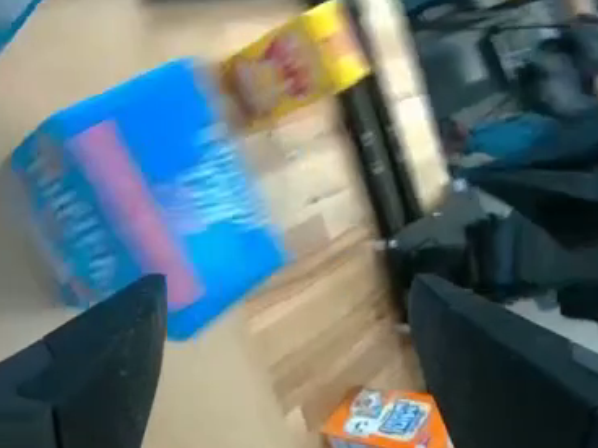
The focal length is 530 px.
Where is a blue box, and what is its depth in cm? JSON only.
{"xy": [135, 182], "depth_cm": 16.9}
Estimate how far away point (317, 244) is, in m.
0.568
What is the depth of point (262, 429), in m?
0.308
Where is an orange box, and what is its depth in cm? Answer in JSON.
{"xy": [384, 430], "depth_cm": 49.4}
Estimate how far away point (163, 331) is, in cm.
10.0
